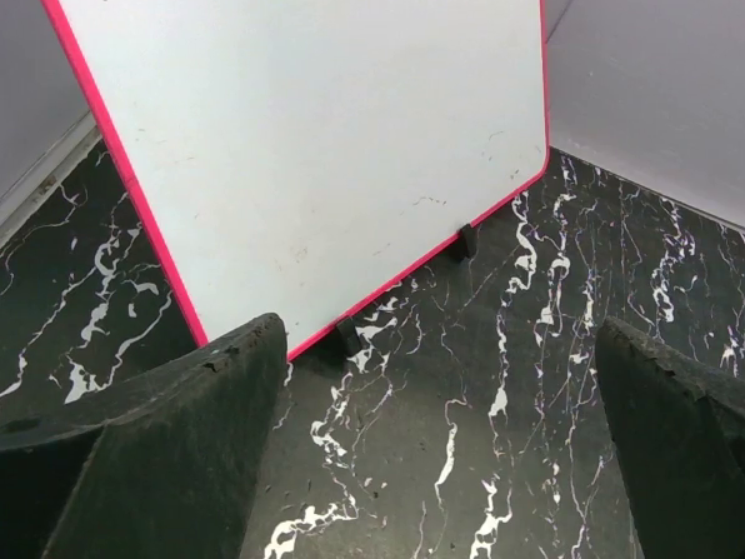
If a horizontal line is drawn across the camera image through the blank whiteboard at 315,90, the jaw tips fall below it.
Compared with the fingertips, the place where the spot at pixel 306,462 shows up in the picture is lower.
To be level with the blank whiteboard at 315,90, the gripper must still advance 21.7 centimeters.
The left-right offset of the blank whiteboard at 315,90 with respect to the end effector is 8.0 centimeters left.
